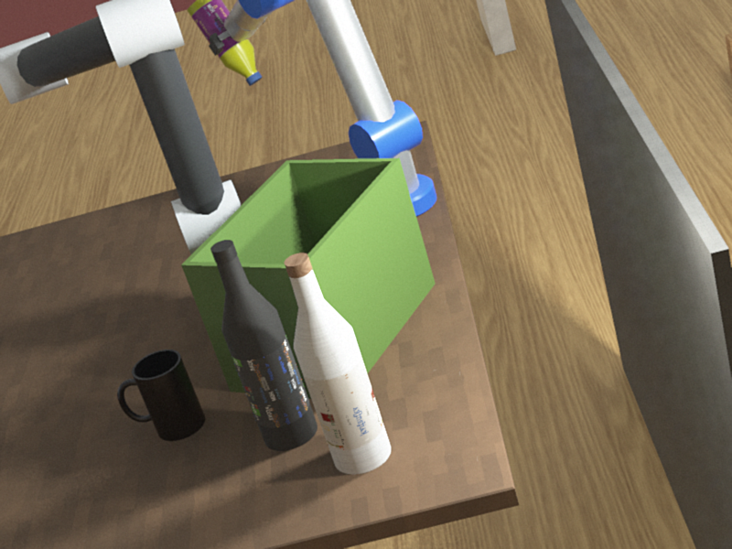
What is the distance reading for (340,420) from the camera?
168.7 cm

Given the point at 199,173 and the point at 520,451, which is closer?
the point at 199,173

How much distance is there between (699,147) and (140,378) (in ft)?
7.543

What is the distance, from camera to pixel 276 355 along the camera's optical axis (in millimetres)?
1751

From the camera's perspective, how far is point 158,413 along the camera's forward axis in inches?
74.22

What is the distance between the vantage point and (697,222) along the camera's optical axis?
1.533 m

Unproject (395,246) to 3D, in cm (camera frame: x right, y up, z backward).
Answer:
(4.4, 4.1, -198.2)

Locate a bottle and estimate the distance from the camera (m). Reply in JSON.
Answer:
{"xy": [263, 358], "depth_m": 1.743}

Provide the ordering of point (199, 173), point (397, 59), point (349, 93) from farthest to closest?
point (397, 59), point (349, 93), point (199, 173)

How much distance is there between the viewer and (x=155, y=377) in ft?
6.087

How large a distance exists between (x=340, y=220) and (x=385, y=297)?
0.161 metres

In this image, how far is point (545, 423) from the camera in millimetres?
2866

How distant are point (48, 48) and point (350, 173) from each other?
1.691ft

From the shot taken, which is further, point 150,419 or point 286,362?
point 150,419

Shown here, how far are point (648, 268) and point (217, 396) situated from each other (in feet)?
2.217

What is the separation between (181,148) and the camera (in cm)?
201.3

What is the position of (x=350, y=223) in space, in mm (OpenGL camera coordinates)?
(-21, 70, -1874)

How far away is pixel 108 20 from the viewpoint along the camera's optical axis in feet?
6.170
